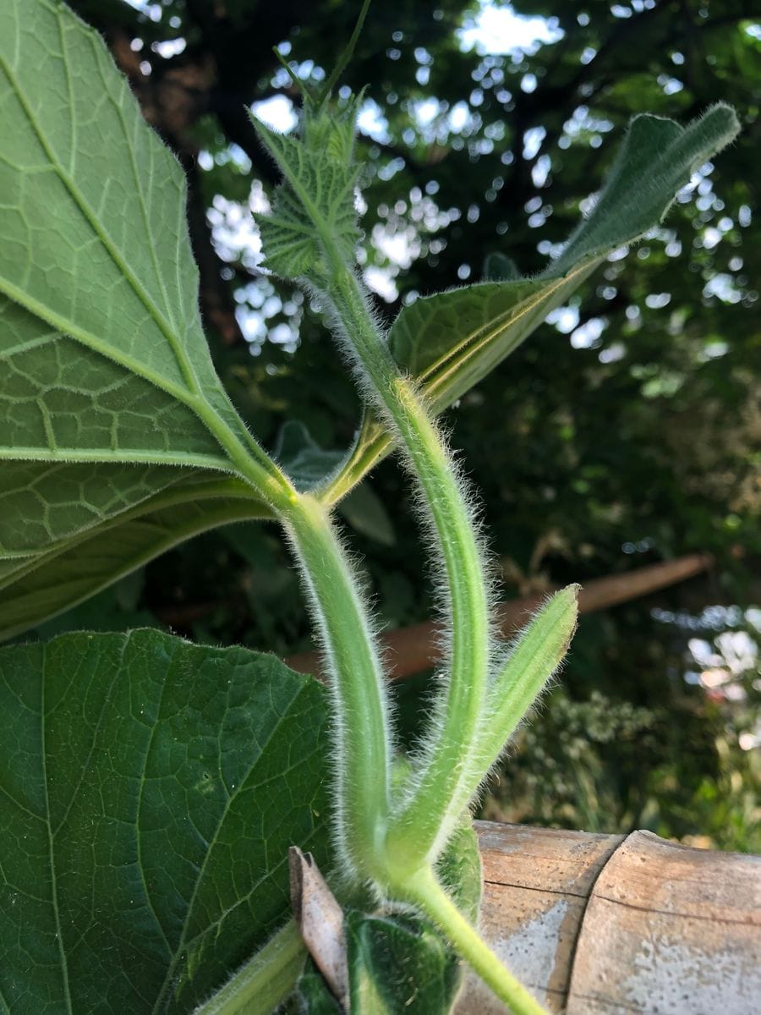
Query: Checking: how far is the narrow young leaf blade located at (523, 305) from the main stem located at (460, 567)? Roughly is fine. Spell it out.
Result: six centimetres
